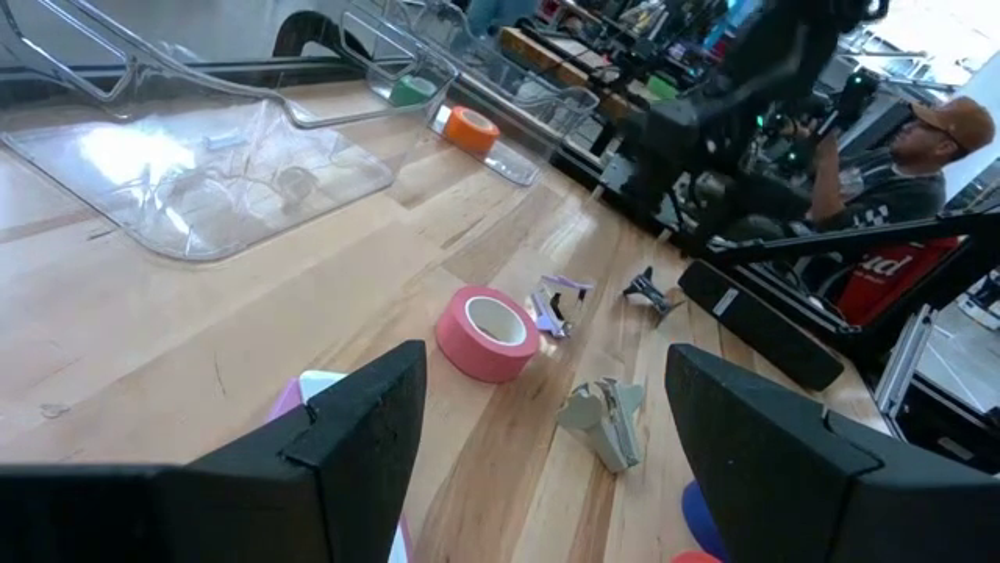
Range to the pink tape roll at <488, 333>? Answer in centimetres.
Its depth is about 32.6 cm.
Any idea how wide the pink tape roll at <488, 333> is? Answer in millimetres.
Around 61 mm across.
